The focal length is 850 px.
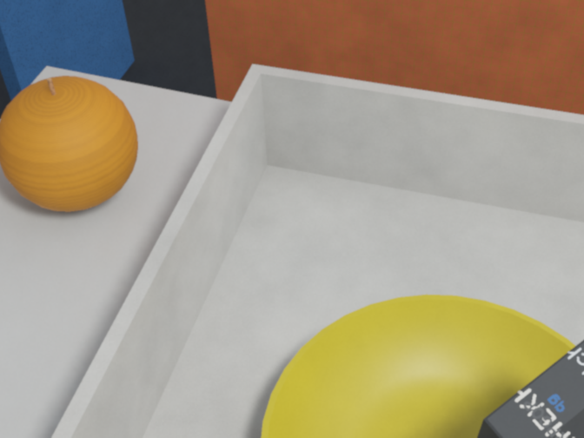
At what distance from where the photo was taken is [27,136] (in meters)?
0.468

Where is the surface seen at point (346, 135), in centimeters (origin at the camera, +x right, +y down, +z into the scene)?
(3.2, -5.0, 50.1)

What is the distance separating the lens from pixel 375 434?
0.402 metres

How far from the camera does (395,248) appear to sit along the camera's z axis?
0.487 m

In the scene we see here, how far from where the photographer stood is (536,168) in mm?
477

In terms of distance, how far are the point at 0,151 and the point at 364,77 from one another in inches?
19.94

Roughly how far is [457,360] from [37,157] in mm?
250

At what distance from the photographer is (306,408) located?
396 mm

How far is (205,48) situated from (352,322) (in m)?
1.919

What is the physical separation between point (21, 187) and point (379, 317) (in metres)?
0.219

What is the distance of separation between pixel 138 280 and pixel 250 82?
15.1 cm

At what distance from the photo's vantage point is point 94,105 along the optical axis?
1.571 ft

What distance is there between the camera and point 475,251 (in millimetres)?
483

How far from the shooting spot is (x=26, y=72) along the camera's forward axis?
1.763 meters

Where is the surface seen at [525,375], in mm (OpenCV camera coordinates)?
(113, 76, 409)

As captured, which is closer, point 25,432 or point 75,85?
point 25,432

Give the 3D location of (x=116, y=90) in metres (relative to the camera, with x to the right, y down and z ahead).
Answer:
(-0.125, -0.091, 0.601)

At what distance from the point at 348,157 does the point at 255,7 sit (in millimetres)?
428

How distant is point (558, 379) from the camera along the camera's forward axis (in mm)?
291
